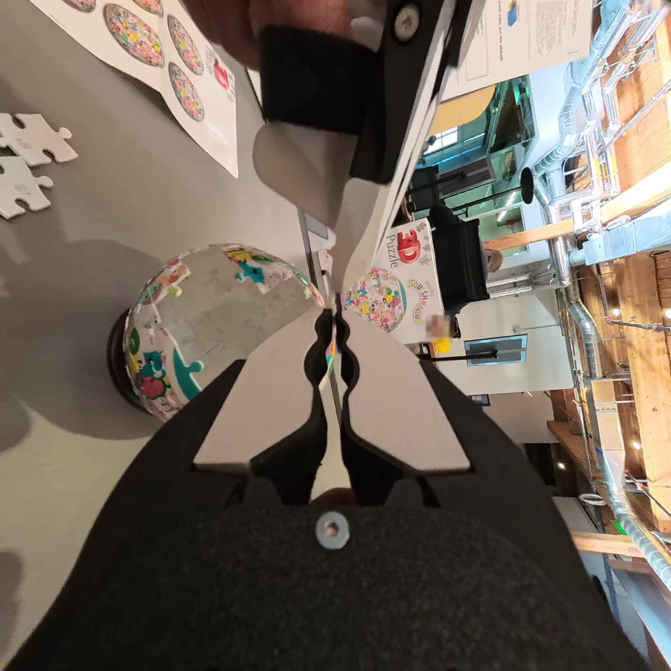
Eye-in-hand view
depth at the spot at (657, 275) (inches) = 151
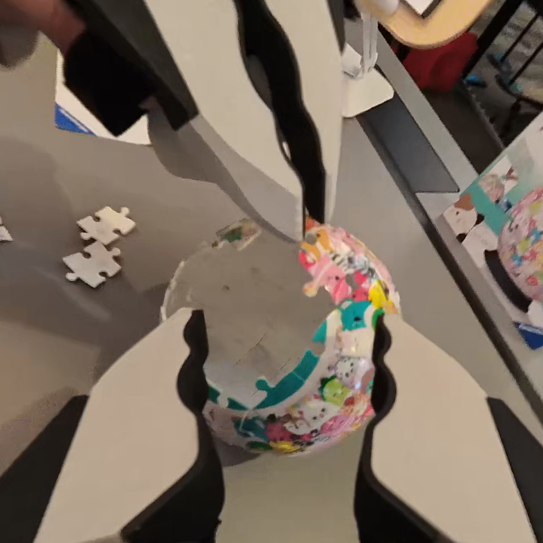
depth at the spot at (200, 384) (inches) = 4
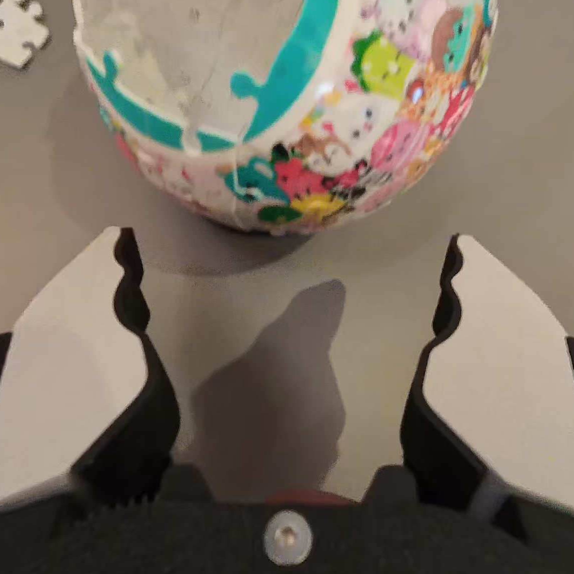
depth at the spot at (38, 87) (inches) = 7
